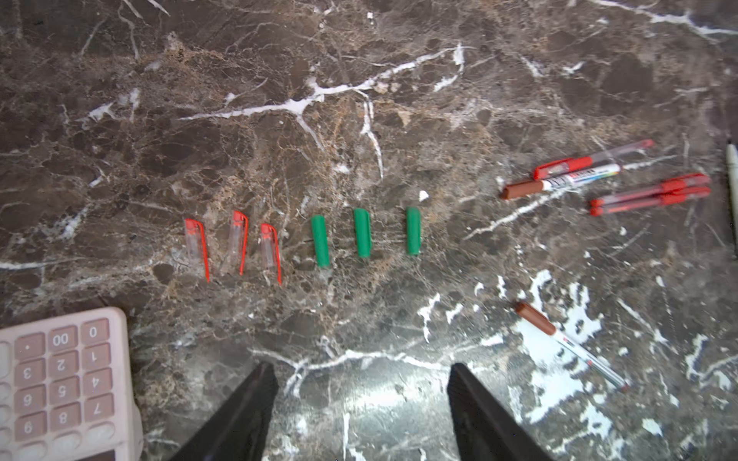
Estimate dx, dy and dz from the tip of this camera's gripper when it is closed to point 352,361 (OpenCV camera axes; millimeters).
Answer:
(-5, 62, 142)

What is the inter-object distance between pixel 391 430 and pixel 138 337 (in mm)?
232

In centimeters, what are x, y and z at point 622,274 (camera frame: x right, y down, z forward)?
(28.6, 4.5, 28.0)

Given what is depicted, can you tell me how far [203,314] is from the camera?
22.1 cm

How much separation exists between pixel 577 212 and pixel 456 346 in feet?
0.615

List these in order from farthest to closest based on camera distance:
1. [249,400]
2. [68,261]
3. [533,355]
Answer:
[533,355] > [68,261] > [249,400]

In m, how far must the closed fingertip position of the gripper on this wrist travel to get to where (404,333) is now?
0.161

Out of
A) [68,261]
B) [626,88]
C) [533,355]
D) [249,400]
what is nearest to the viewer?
[249,400]

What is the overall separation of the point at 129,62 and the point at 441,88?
0.284m

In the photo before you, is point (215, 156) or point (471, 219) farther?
point (471, 219)

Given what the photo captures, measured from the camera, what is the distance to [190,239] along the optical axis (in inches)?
8.52

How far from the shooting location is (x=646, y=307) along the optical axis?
0.282m

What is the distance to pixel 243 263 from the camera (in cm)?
22.6

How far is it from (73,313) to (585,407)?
47.9 cm

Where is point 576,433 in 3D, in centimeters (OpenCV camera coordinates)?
(22.2, 19.5, 26.3)

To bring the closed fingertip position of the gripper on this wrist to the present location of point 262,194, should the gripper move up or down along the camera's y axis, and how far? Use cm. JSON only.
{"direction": "up", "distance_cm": 8.1}

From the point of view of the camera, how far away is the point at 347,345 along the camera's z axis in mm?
236

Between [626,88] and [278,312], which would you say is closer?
[278,312]

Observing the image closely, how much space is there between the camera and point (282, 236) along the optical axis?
0.764 feet

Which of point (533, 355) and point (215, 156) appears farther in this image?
point (533, 355)

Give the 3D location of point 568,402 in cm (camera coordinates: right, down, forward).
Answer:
(21.4, 16.5, 26.4)

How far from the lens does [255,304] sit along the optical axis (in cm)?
22.7

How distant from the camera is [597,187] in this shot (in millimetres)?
281

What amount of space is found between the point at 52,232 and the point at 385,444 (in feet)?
1.076

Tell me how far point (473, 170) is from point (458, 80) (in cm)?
8.7

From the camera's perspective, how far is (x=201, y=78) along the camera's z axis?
0.755 ft

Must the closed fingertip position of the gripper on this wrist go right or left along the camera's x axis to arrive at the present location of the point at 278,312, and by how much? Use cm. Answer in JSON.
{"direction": "left", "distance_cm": 7.1}
